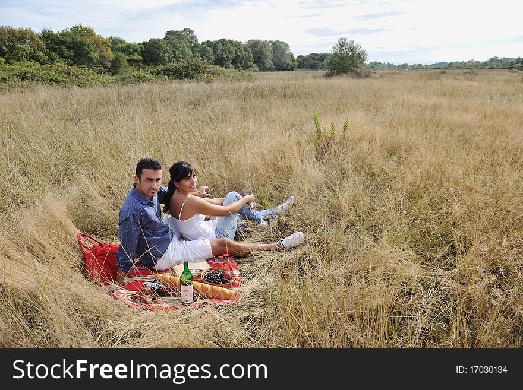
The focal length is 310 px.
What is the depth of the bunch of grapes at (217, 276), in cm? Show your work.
Opposite edges: (202, 276), (232, 276)
Actual size ≈ 26.3 cm
Size in pixels = 232 - 202 = 30 px
Distance from the camera = focal length * actual size / size in pixels = 310 * 26.3 / 30 = 271.8 cm
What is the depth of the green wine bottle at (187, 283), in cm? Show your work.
Opposite edges: (186, 261), (187, 304)
Actual size ≈ 33.7 cm
Size in pixels = sqrt((187 - 186)^2 + (304 - 261)^2) = 43 px
Distance from the camera = focal length * actual size / size in pixels = 310 * 33.7 / 43 = 243.0 cm
